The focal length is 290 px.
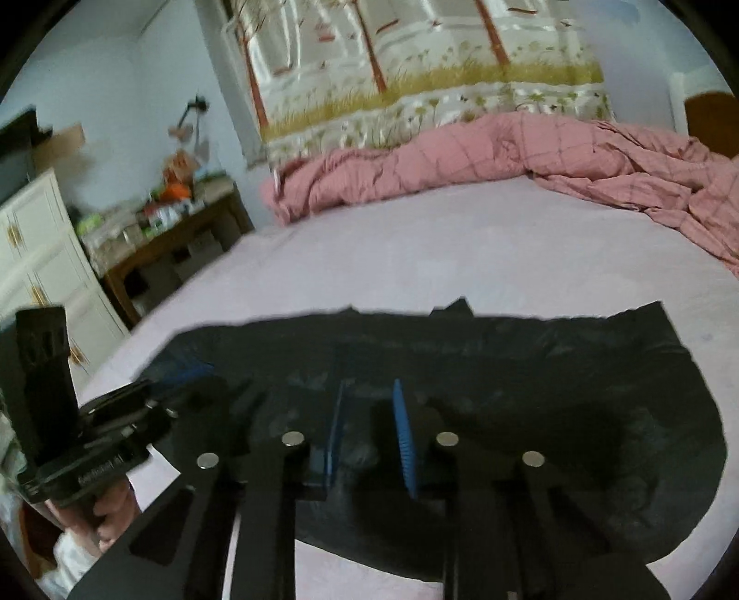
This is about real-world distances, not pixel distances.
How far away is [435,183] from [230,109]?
1330 mm

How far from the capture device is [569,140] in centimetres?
49.2

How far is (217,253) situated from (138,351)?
4.060 feet

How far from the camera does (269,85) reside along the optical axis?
920 millimetres

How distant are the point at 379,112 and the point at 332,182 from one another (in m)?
0.43

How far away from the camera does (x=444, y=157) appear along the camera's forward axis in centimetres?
74.0

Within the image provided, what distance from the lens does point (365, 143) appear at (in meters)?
1.07

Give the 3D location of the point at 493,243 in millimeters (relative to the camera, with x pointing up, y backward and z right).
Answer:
(113, -434, 207)

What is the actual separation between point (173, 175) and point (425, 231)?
1.64 m

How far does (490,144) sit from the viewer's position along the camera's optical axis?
2.266 feet

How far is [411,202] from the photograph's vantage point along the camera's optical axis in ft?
2.46

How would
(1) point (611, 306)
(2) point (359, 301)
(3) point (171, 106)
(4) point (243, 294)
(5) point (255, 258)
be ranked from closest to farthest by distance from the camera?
(1) point (611, 306) → (2) point (359, 301) → (4) point (243, 294) → (5) point (255, 258) → (3) point (171, 106)

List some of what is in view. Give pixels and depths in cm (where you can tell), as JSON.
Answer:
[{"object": "cluttered wooden table", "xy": [175, 226], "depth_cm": 116.9}, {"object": "white cabinet", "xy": [41, 259]}]

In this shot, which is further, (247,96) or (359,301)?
(247,96)

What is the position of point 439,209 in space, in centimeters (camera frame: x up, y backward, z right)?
(24.4, -64.2, 17.1)

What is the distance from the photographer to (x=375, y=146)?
1070 mm

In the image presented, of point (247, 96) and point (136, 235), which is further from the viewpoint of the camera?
point (247, 96)

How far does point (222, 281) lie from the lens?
71.0 centimetres
